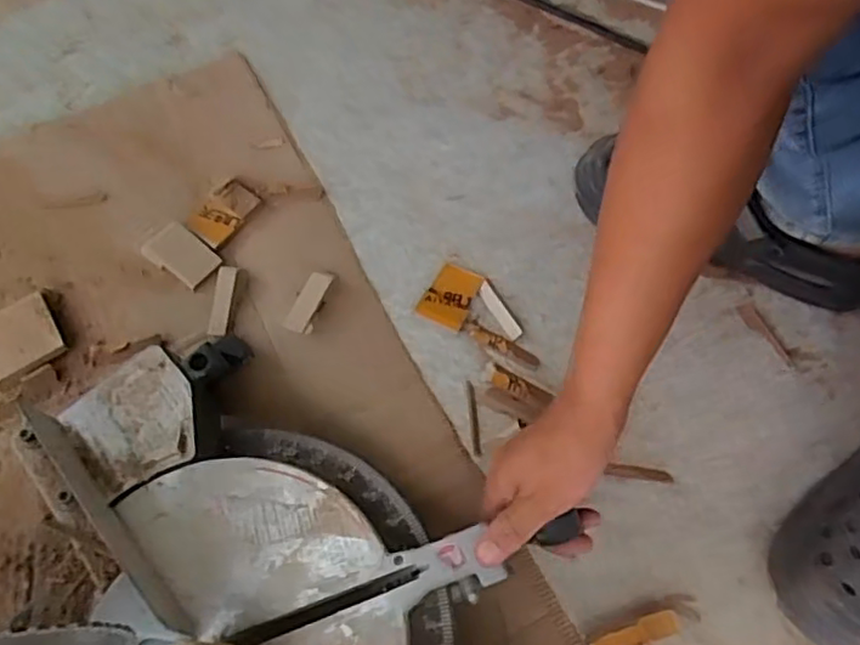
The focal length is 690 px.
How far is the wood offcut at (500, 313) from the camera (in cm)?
65.1
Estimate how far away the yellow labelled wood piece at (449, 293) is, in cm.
65.9
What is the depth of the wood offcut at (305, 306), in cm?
65.2
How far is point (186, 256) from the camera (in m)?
0.675
